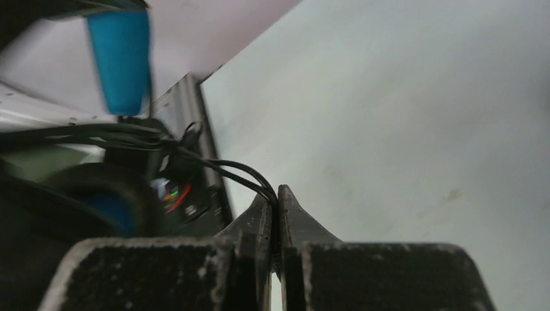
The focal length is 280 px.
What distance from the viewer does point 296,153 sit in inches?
16.87

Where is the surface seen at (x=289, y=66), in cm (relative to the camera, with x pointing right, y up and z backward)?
(2.3, 16.7, -52.2)

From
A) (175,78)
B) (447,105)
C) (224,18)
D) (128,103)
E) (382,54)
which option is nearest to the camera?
(128,103)

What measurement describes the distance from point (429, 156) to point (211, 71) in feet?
1.929

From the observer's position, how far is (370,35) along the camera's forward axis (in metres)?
0.449

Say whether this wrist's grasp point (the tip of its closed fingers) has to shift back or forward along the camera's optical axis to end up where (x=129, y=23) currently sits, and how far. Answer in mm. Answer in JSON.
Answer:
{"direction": "forward", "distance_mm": 47}

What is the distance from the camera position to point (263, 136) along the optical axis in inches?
18.97

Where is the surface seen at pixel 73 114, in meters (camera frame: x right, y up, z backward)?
(-0.309, 0.063, -0.418)

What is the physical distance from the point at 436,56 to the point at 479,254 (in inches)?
10.01

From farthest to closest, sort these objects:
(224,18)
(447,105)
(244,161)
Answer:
(224,18) > (244,161) > (447,105)

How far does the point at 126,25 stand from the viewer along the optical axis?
196 millimetres

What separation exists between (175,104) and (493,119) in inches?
24.66

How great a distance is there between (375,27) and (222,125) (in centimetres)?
32.3

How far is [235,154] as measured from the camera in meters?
0.501

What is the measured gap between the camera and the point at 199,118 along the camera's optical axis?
1.987 ft

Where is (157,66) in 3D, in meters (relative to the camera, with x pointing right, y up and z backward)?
(-0.294, 0.221, -0.684)

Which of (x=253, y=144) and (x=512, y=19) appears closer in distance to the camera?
(x=512, y=19)

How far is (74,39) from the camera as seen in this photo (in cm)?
58.5

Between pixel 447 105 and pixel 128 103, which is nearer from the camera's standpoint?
pixel 128 103

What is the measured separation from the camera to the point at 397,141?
1.153 feet

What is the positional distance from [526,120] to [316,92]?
0.268 meters

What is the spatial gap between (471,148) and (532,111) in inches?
2.66

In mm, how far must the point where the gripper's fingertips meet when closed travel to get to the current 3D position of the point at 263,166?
303

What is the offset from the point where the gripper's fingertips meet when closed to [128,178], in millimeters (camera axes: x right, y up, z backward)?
(-113, 1, -63)

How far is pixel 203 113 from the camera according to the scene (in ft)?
2.028

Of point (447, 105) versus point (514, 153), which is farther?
point (447, 105)

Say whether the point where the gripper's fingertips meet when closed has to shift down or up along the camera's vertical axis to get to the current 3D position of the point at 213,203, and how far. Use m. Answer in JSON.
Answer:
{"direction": "down", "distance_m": 0.062}
